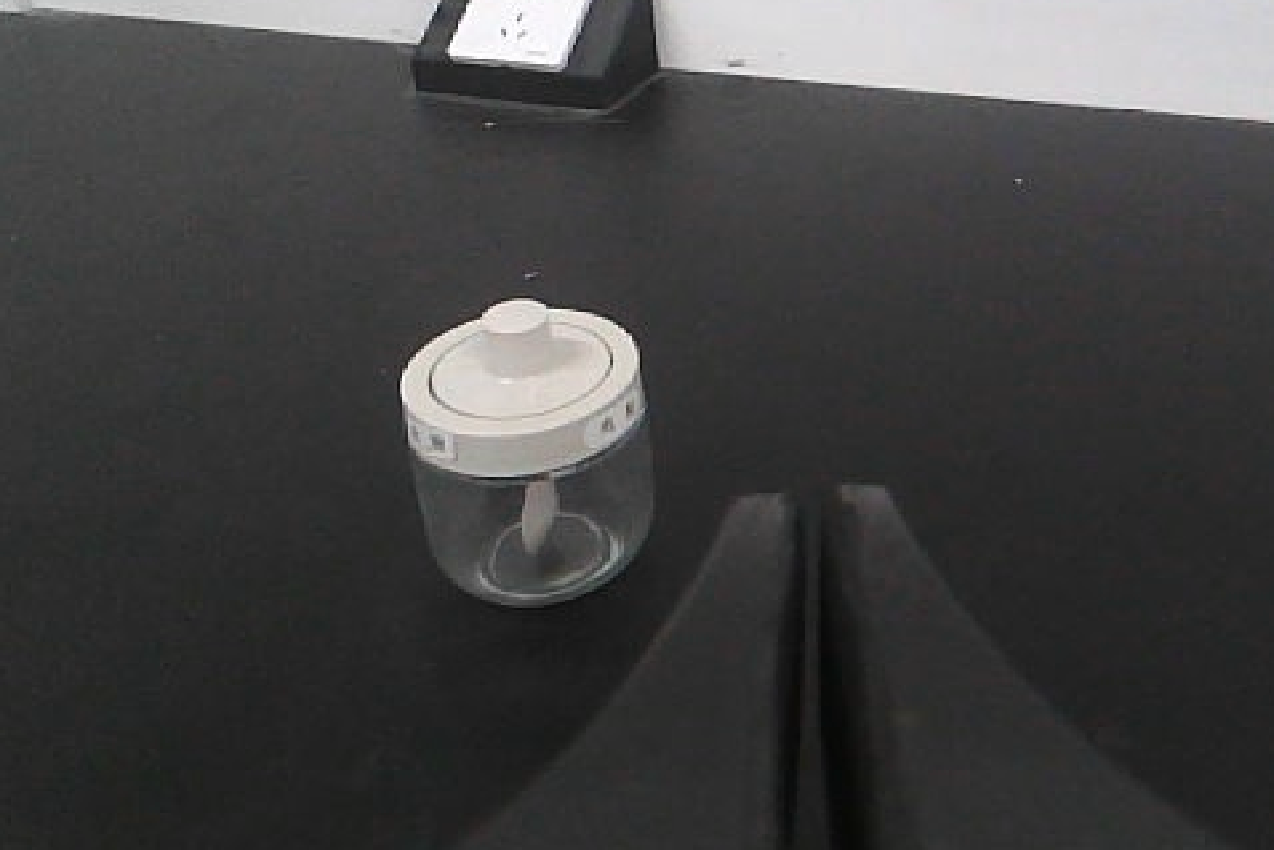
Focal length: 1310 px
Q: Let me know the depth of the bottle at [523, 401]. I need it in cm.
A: 43.6
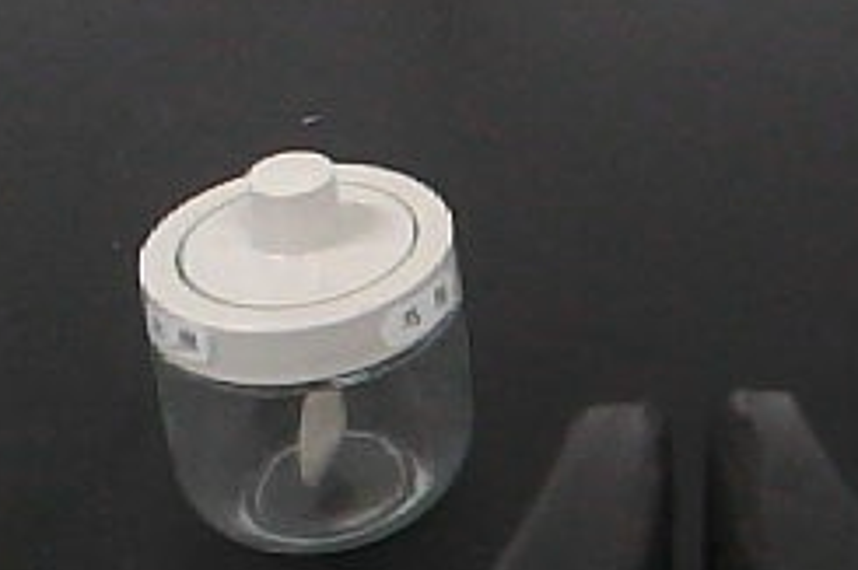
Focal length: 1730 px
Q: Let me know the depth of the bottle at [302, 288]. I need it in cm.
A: 43.4
